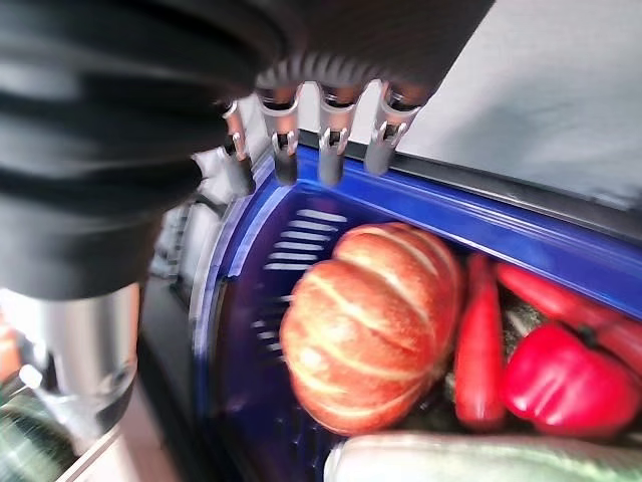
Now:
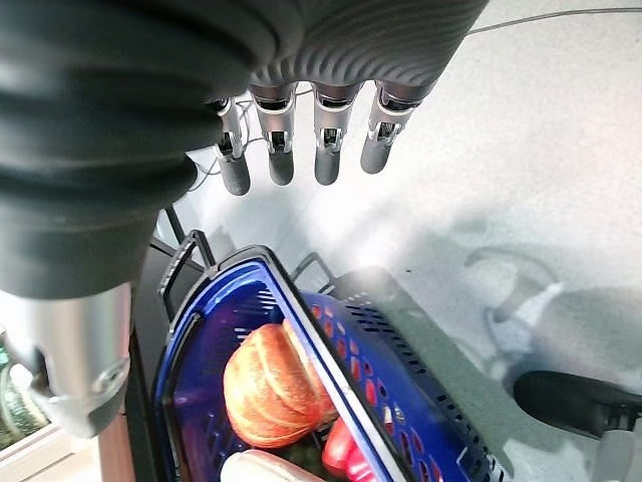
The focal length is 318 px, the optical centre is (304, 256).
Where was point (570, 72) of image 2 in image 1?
out of view
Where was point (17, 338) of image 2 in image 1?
on the gripper
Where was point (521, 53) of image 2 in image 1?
out of view
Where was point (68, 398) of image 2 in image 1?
on the gripper
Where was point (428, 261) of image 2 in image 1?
hidden
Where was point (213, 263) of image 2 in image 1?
[225, 211]
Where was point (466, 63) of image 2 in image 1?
out of view
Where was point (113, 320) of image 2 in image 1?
on the gripper
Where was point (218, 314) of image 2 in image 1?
[251, 274]
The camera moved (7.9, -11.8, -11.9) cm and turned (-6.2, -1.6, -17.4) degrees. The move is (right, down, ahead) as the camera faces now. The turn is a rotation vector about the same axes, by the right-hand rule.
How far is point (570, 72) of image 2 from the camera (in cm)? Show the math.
Match in image 1: out of view, so can't triangulate
Depth: about 55.5 cm
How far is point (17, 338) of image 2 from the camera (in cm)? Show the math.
Match in image 1: it moves with the camera, so can't triangulate
Depth: about 6.0 cm
